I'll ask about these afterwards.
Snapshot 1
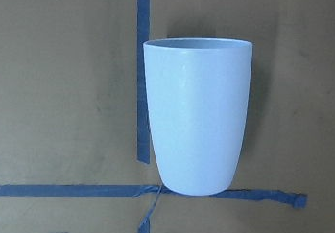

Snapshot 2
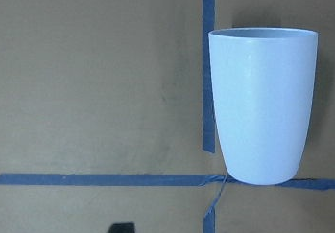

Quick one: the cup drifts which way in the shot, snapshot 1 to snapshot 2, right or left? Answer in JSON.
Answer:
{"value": "right"}
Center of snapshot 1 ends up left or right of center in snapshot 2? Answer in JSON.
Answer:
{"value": "right"}
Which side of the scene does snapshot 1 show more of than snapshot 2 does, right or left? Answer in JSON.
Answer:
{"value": "right"}
